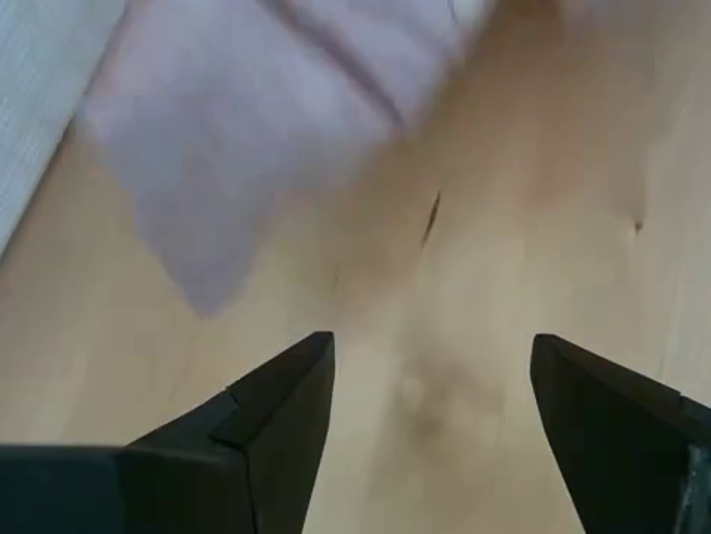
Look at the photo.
From this vantage point, how far off is the spot at pixel (351, 301)?
21.7 centimetres

Need depth of the spot at pixel (369, 484) from the camera.
18.9 centimetres

What's the camera depth reading for the spot at pixel (181, 214)?
24.6 centimetres

What is the distance between the camera and the spot at pixel (111, 252)?
24.3 centimetres

Tell me the distance between the camera and the spot at pixel (427, 125).
24.6 centimetres

How much distance separates the camera from the spot at pixel (329, 257)?
22.6 centimetres

Please report the distance between the lens and the spot at pixel (245, 307).
22.3 centimetres

